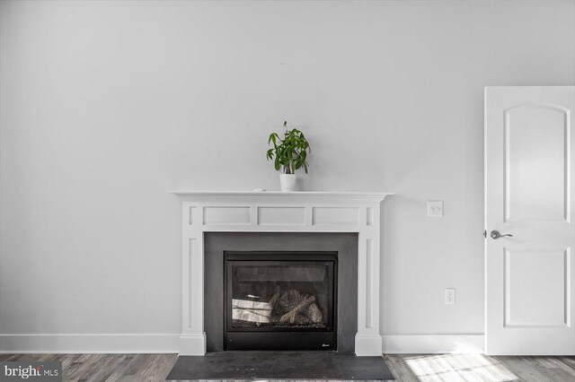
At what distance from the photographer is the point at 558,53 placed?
3461 millimetres

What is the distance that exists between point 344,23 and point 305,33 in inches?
11.9

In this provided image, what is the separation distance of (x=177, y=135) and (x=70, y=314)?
1542 mm

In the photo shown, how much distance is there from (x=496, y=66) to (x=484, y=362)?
84.6 inches

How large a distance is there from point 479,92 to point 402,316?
176 cm

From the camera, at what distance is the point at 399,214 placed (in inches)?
137

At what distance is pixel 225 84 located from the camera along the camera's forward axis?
3.43 metres

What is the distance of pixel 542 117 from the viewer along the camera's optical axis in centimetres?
337

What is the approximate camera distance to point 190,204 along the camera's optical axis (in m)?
3.34

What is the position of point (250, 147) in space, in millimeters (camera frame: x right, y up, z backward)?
(-276, 323, -3439)

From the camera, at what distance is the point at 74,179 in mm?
3426

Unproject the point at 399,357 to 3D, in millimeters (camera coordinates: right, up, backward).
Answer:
(809, -1206, -3359)

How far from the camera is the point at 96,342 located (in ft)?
11.2

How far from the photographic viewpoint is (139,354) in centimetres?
339

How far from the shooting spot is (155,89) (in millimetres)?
3428

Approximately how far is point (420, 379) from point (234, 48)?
2.62 m

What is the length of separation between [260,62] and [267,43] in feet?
0.49

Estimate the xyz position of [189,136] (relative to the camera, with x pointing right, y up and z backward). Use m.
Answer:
(-0.73, 0.40, -3.43)
